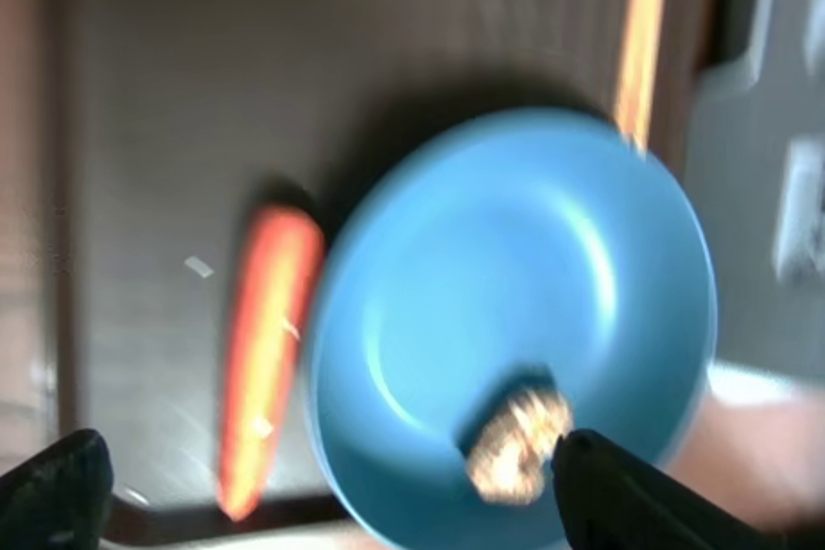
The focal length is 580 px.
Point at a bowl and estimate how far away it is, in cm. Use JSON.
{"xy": [517, 271], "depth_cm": 29.2}
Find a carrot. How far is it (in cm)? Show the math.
Location: (286, 239)
Edges: (229, 356), (293, 371)
Apparent span = √((293 - 229)² + (371 - 356)²) = 66 px
Real span ≈ 2.8 cm
Distance = focal length · real span / apparent span = 580 · 2.8 / 66 = 24.6 cm
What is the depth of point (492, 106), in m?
0.276
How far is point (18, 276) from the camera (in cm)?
23.2
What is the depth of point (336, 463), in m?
0.235
